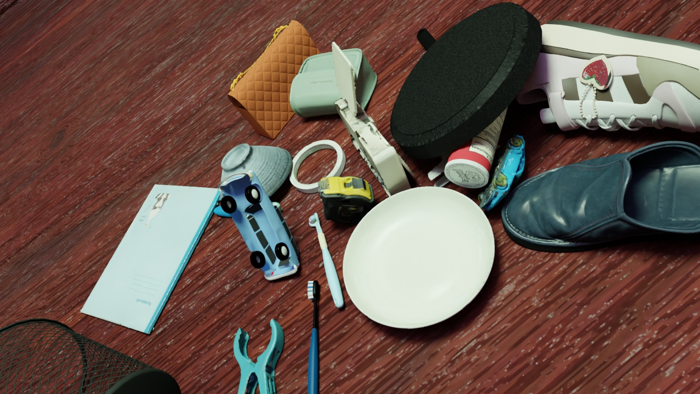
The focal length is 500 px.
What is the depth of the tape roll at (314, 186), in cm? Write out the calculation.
Edges: (291, 183), (341, 147)
Real size ~ 9.5 cm
Size in pixels = sqrt((341 - 291)**2 + (183 - 147)**2) = 62 px
Depth = focal length * real size / size in pixels = 500 * 9.5 / 62 = 76.6 cm
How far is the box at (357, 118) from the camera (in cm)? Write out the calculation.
Edges: (331, 44), (410, 187)
Real size ~ 21.1 cm
Size in pixels = sqrt((410 - 331)**2 + (187 - 44)**2) = 163 px
Depth = focal length * real size / size in pixels = 500 * 21.1 / 163 = 64.7 cm
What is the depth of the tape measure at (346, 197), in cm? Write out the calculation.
Edges: (320, 196), (374, 196)
Real size ~ 7.2 cm
Size in pixels = 374 - 320 = 54 px
Depth = focal length * real size / size in pixels = 500 * 7.2 / 54 = 66.7 cm
